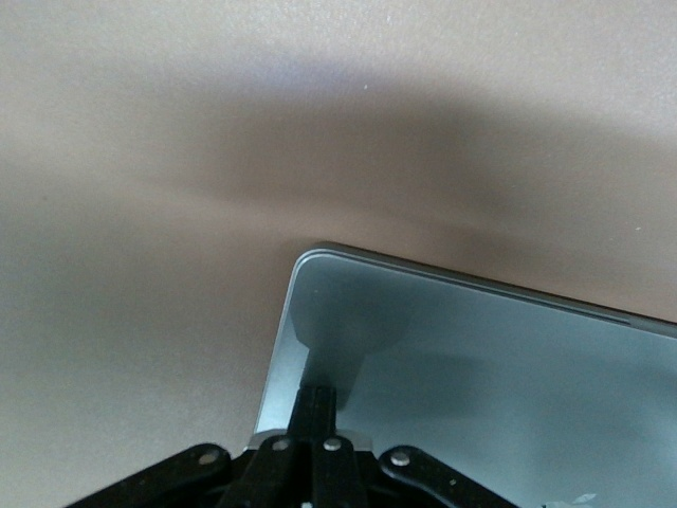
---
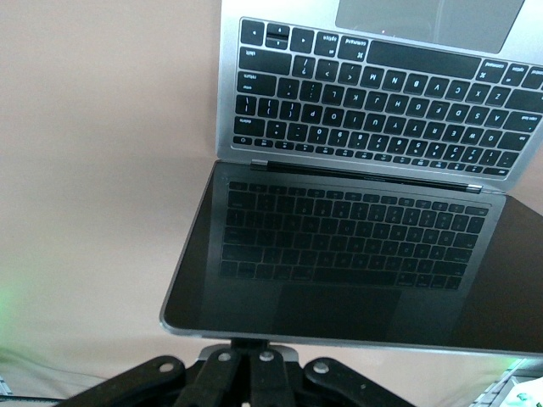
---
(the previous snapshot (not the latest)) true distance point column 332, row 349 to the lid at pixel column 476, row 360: 56 mm
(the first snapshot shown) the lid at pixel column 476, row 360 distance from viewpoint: 157 mm
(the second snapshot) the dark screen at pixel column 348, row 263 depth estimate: 204 mm
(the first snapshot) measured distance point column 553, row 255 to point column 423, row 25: 88 mm
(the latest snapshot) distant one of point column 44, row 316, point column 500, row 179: point column 44, row 316
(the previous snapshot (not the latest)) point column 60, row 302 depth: 146 mm
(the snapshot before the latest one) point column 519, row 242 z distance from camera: 141 mm
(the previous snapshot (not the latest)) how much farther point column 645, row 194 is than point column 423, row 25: 24 mm
